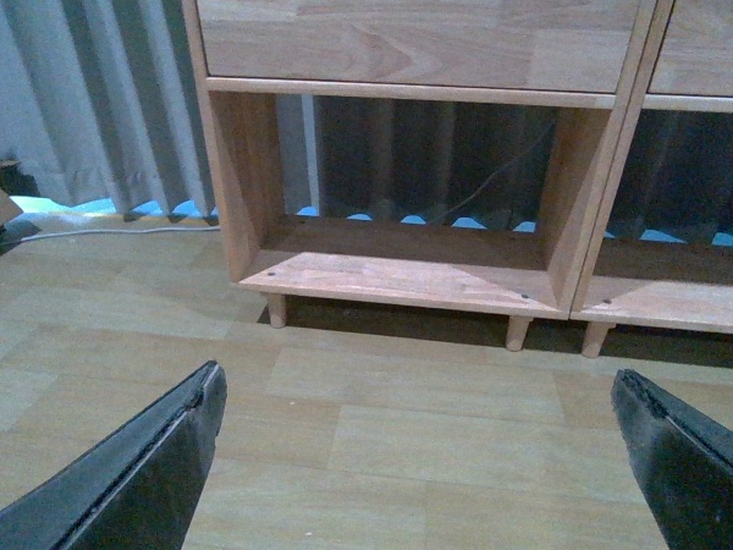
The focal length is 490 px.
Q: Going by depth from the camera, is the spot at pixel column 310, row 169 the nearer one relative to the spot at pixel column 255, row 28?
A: nope
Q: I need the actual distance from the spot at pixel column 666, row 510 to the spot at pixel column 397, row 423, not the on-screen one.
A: A string stretched from the spot at pixel column 666, row 510 to the spot at pixel column 397, row 423 would measure 73.7 centimetres.
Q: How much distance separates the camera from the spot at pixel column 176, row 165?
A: From the lens, the spot at pixel column 176, row 165 is about 124.3 centimetres away.
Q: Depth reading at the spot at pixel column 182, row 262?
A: The camera sees the spot at pixel column 182, row 262 at a depth of 122.3 centimetres.
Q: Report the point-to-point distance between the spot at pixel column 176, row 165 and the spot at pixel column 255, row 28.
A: The vector from the spot at pixel column 176, row 165 to the spot at pixel column 255, row 28 has a length of 68.7 centimetres.
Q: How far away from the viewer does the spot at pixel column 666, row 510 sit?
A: Along the camera's viewing axis, the spot at pixel column 666, row 510 is 8.4 centimetres out.
